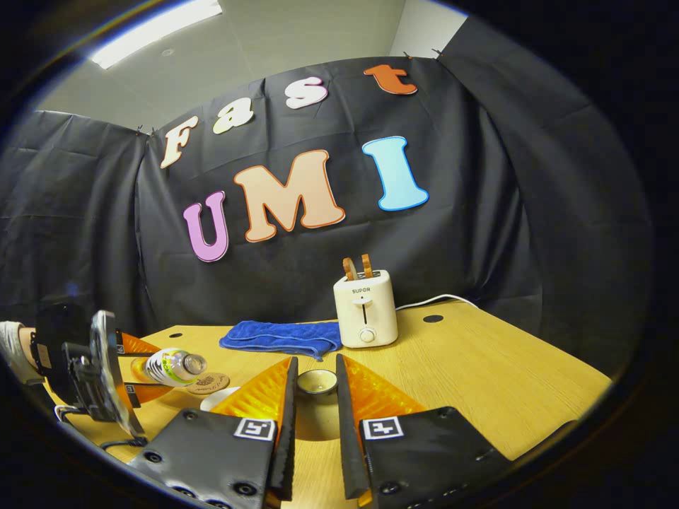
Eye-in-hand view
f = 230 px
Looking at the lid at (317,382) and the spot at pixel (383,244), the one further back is the spot at pixel (383,244).
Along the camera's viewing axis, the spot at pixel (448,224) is 65.2 cm out.
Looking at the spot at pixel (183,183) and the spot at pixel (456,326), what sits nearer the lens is the spot at pixel (456,326).
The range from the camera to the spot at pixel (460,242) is 64.5 cm.
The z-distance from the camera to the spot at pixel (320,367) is 39.5 cm.
